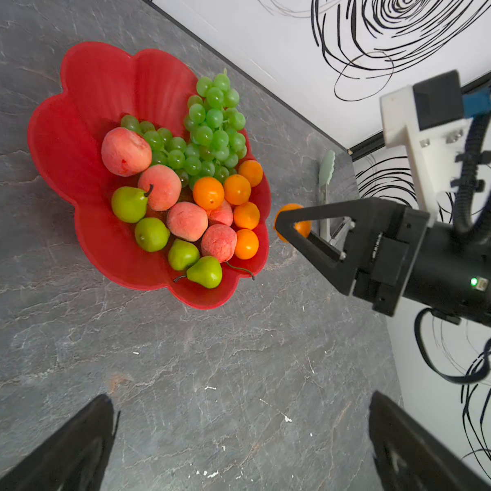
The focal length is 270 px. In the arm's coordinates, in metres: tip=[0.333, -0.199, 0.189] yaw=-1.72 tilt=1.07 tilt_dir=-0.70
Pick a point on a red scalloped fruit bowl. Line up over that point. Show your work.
Red scalloped fruit bowl: at (90, 85)
Where the gripper would land: (84, 381)
Offset right in the picture ~ -0.050 m (measured in the arm's xy plane; from this camera angle, the point appears right of the landing spot)
Offset up in the picture ~ 0.224 m
Picture right, in the arm's axes = (cos(yaw), sin(yaw)) = (cos(-1.72), sin(-1.72)) = (-0.149, -0.989)
Picture up, in the arm's axes = (-sin(yaw), cos(yaw)) = (0.989, -0.149)
Move = offset right * picture right + offset up * picture up = -0.050 * (-0.149, -0.989) + 0.224 * (0.989, -0.149) = (0.229, 0.016) m
New position = tip + move = (0.333, -0.199) + (0.229, 0.016) = (0.562, -0.183) m
Distance to move = sqrt(0.229**2 + 0.016**2) = 0.230 m
Lined up before moving (within 0.02 m)? 0.230 >= 0.02, so no
